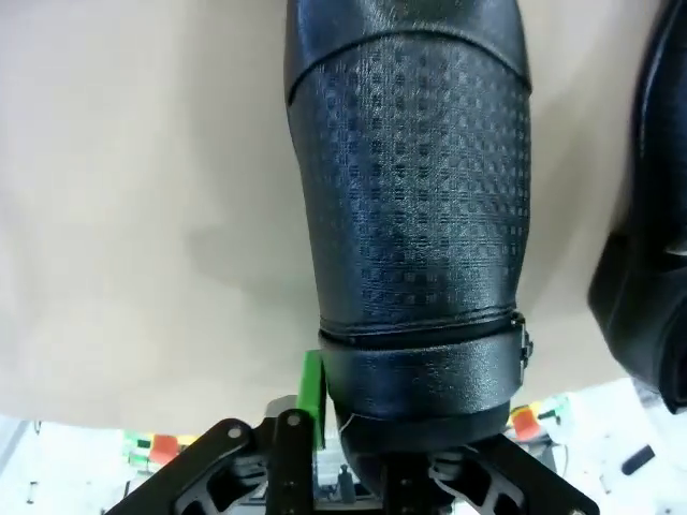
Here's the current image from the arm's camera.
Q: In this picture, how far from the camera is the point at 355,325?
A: 9.5 cm
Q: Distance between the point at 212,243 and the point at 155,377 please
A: 12.3 cm
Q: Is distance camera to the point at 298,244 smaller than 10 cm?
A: no
